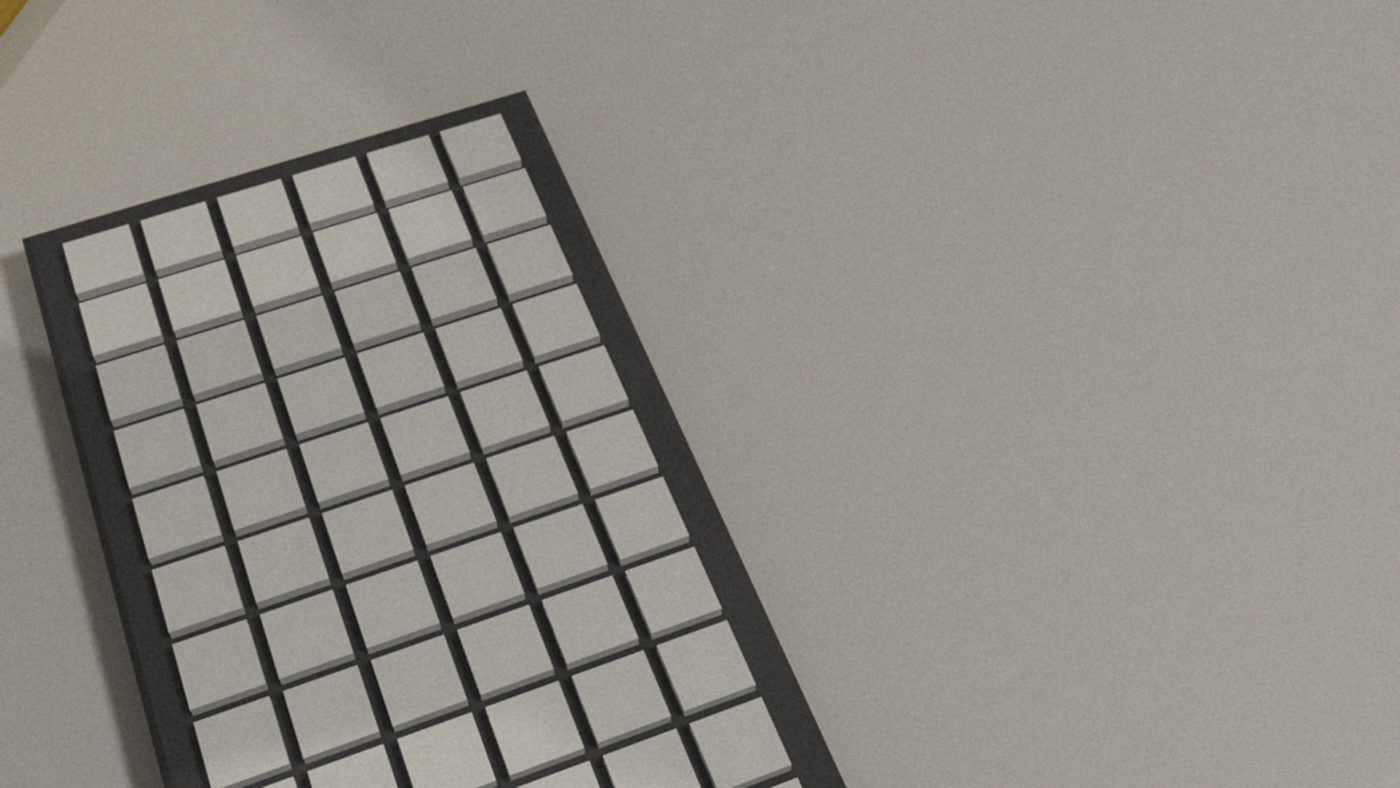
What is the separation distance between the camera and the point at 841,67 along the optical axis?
0.52m

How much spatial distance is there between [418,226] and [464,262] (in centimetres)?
1.6

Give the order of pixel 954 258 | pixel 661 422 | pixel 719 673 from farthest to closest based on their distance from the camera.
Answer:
1. pixel 954 258
2. pixel 661 422
3. pixel 719 673

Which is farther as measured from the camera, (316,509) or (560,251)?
(560,251)

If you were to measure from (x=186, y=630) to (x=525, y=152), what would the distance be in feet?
0.49

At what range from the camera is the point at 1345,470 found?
0.45 meters

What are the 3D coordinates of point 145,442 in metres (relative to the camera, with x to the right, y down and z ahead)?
(-0.125, 0.011, 0.435)

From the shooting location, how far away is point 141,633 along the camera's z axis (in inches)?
16.26

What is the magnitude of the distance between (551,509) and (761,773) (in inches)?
3.06

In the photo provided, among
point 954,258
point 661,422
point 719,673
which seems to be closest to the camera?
point 719,673

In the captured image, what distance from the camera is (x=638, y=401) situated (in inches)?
17.51

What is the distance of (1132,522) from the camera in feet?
1.45

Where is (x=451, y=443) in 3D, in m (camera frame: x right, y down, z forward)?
(-0.056, 0.011, 0.435)

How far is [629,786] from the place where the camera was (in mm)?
391

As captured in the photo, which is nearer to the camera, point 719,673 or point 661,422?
point 719,673

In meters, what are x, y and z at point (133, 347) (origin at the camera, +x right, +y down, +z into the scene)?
(-0.132, -0.011, 0.451)

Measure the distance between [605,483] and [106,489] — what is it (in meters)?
0.11

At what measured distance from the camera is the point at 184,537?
1.385ft

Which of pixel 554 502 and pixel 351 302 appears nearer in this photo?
pixel 554 502

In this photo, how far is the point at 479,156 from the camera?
1.575 feet

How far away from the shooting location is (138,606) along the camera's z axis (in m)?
0.42

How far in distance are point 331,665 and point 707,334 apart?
0.409 feet

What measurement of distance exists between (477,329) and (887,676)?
12.4 centimetres
